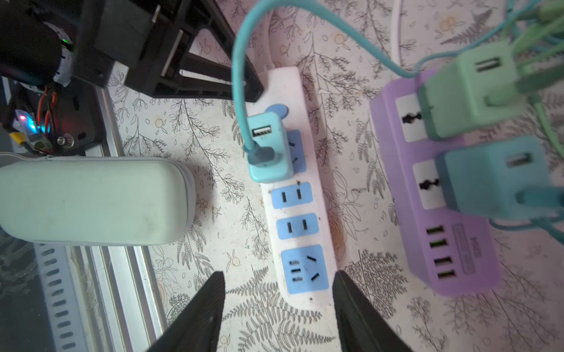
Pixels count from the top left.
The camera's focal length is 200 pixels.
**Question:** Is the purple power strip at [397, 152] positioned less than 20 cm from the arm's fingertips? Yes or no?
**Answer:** Yes.

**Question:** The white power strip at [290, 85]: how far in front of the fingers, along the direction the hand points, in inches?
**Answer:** 4.7 in.

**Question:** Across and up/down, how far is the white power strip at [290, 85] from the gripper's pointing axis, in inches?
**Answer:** 0.5 in right, then 2.9 in up.

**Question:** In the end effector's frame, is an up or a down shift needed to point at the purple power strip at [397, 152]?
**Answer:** Up.

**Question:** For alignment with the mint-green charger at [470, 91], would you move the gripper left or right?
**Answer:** Right.

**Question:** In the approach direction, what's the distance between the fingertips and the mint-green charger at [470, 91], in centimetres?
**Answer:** 5.2 cm.

